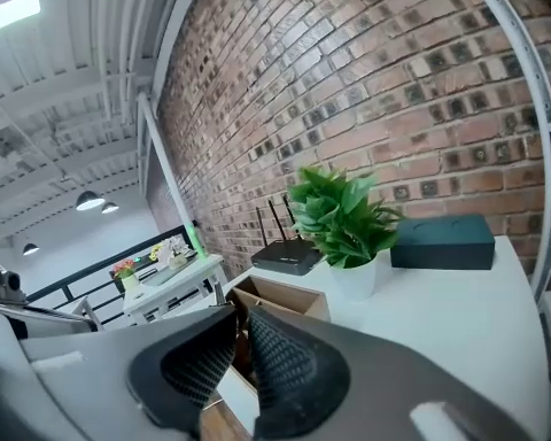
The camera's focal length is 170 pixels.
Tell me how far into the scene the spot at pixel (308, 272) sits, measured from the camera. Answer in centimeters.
About 51.9 cm.
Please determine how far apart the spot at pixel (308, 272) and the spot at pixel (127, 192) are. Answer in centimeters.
About 477.7 cm, straight-line.
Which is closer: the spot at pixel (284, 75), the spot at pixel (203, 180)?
I'd say the spot at pixel (284, 75).
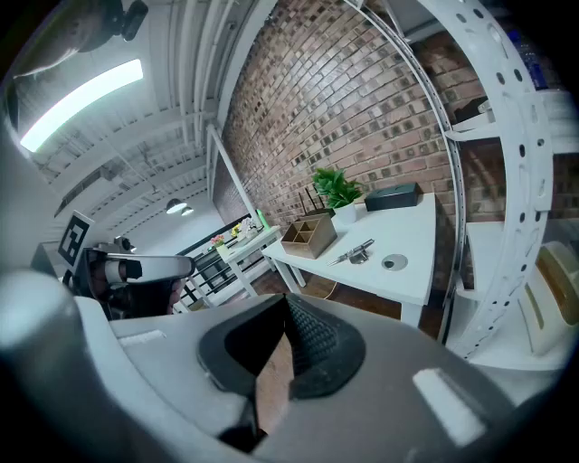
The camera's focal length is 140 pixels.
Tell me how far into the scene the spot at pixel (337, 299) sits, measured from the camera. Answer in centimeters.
About 105.2 cm.
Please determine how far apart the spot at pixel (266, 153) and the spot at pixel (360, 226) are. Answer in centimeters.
About 115.9 cm, straight-line.
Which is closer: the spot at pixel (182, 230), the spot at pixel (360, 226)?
I'd say the spot at pixel (360, 226).
